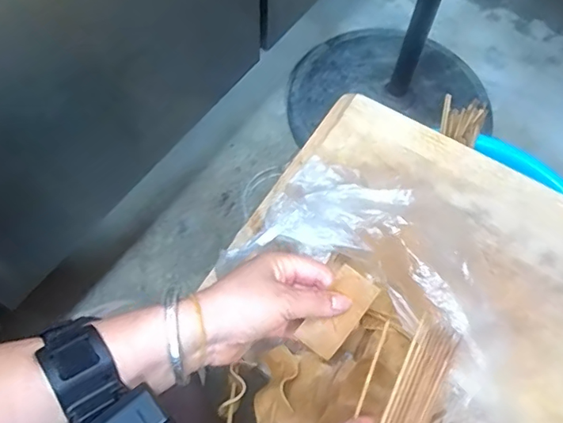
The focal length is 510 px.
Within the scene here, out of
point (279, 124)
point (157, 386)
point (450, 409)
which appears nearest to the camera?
point (157, 386)

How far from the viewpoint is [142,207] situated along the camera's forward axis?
0.912 metres

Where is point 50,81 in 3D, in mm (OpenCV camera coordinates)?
(-245, -139, 551)

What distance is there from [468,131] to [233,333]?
15.55 inches

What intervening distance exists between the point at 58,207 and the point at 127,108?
0.159 meters

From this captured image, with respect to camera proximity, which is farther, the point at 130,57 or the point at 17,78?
the point at 130,57

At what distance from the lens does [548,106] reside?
1.106 meters

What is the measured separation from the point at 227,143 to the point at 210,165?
0.058 meters

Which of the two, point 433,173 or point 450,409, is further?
point 433,173

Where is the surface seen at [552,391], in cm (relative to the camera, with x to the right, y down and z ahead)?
(25.6, 17.0, 46.9)

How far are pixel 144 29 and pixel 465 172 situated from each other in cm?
41.1

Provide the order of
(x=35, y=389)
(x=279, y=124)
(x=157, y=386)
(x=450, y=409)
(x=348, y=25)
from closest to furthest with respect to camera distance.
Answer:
(x=35, y=389) < (x=157, y=386) < (x=450, y=409) < (x=279, y=124) < (x=348, y=25)

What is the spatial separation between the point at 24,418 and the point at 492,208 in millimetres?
472

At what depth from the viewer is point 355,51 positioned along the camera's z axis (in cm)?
107.8

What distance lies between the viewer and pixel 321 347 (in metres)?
0.399

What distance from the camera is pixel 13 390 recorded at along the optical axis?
0.301 meters

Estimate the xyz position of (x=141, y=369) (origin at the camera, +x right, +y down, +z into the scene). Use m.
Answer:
(-0.089, 0.100, 0.330)

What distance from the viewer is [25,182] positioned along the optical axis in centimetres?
61.9

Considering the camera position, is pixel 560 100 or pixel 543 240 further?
pixel 560 100

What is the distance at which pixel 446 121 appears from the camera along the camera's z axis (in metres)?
0.598

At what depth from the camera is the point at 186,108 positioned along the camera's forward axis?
2.512ft

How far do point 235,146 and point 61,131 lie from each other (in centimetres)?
43.4

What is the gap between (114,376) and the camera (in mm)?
319
